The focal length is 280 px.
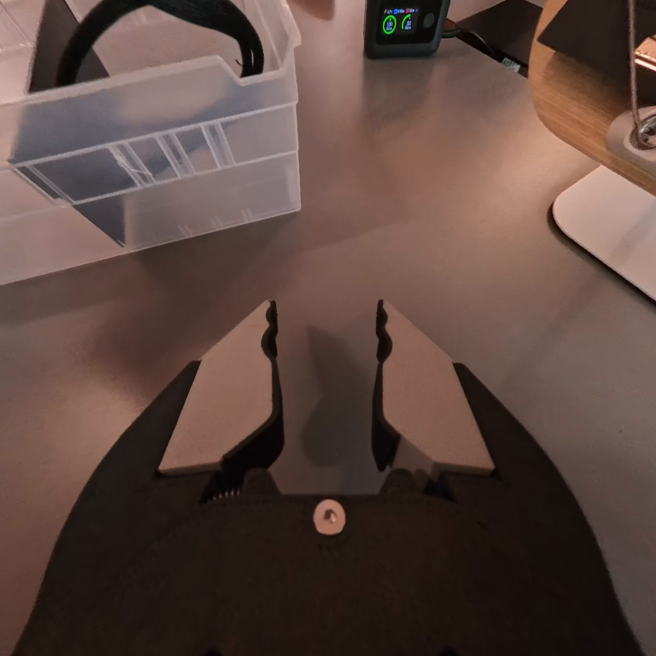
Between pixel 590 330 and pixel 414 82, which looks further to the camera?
pixel 414 82

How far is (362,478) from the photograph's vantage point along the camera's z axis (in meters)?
0.145

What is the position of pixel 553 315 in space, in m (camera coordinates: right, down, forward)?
(0.143, -0.008, 0.175)

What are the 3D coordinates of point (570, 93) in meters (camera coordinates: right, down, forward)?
(0.110, -0.107, 0.126)

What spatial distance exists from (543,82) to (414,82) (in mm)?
188

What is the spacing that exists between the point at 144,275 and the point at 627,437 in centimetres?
31.2

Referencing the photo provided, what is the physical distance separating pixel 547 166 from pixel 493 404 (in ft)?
0.810

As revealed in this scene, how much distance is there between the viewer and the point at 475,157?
0.229m

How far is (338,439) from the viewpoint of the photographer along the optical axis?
15.3 cm

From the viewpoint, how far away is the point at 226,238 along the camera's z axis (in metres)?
0.209

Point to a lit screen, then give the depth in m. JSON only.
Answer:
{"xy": [402, 25], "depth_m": 0.261}

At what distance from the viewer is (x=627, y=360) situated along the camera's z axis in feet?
0.530

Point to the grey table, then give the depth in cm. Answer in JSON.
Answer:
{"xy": [408, 248], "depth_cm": 19.9}

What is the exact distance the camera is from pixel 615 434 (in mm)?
147

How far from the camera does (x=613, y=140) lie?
4.50 inches

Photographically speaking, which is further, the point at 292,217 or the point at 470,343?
the point at 292,217

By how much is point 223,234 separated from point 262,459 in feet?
0.608

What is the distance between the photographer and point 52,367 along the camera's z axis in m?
0.175

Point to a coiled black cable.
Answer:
[245, 39]

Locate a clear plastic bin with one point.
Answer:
[177,177]

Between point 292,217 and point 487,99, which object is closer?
point 292,217
